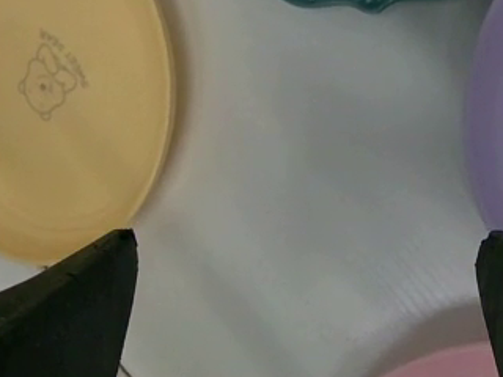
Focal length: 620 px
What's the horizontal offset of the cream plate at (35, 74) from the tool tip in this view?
The left/right gap between the gripper fingers and the cream plate at (35, 74) measures 15.6 cm left.

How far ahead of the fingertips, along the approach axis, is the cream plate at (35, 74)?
Depth-wise, along the approach, the cream plate at (35, 74) lies in front of the fingers by 18.4 cm.

